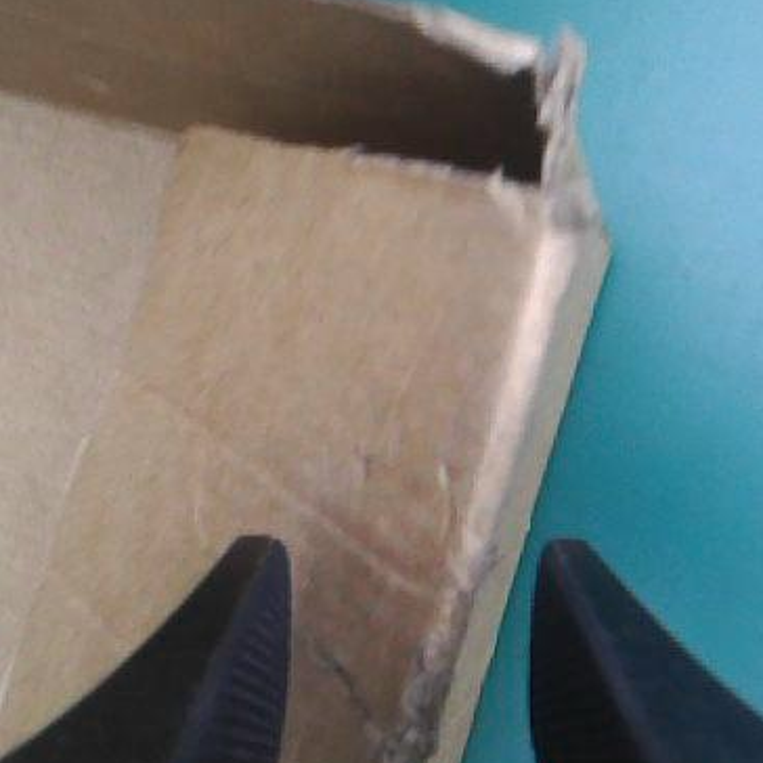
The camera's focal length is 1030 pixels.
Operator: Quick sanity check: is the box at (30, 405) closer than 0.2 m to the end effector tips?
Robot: yes
